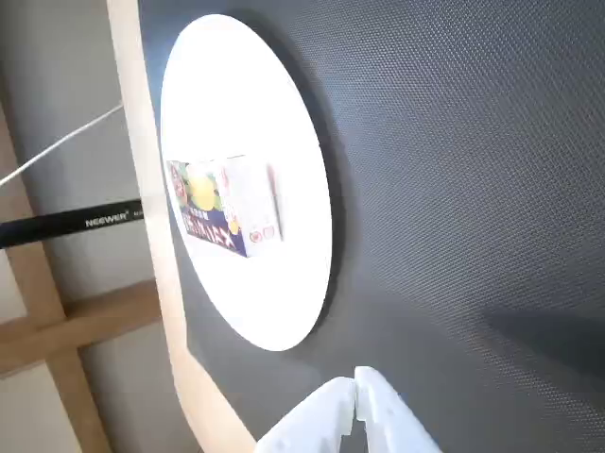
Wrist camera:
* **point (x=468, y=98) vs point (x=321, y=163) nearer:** point (x=468, y=98)
